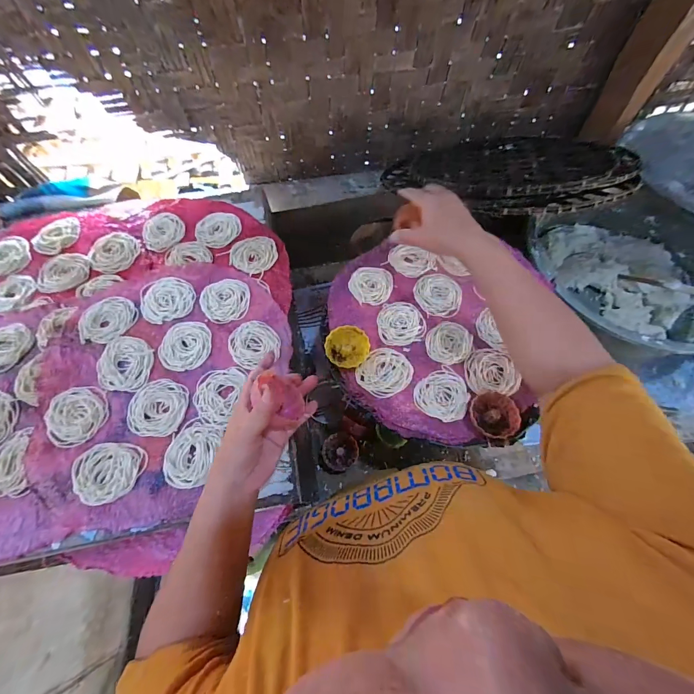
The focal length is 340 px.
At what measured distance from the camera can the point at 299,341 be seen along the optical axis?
29.10 inches

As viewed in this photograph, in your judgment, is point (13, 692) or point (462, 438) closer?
point (462, 438)

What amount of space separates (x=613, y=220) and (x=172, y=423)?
3.378 feet

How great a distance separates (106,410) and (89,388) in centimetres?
4.4

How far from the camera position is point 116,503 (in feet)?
1.27

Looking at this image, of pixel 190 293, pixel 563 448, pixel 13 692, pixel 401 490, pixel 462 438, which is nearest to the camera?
pixel 563 448

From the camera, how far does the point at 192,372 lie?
1.481 ft

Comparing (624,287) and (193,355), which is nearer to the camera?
(193,355)

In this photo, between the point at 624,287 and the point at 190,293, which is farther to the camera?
the point at 624,287

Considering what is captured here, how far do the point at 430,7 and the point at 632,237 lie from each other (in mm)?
660

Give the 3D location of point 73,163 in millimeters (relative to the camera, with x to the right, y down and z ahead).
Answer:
(-686, -459, 840)

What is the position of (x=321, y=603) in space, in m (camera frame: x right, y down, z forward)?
(-0.019, 0.189, 0.246)

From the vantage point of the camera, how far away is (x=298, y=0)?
20.19 inches

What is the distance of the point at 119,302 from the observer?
1.607 feet

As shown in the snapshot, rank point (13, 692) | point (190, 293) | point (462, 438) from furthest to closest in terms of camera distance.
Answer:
1. point (13, 692)
2. point (190, 293)
3. point (462, 438)

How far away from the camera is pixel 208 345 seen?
0.46m

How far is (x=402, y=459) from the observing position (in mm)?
629

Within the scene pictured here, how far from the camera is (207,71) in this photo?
598 millimetres

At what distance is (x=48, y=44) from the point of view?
0.55 m

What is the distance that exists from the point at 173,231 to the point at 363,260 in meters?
0.32

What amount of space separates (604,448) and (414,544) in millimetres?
165

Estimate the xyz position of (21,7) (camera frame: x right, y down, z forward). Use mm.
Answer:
(-489, -510, 504)

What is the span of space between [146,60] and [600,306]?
3.348ft
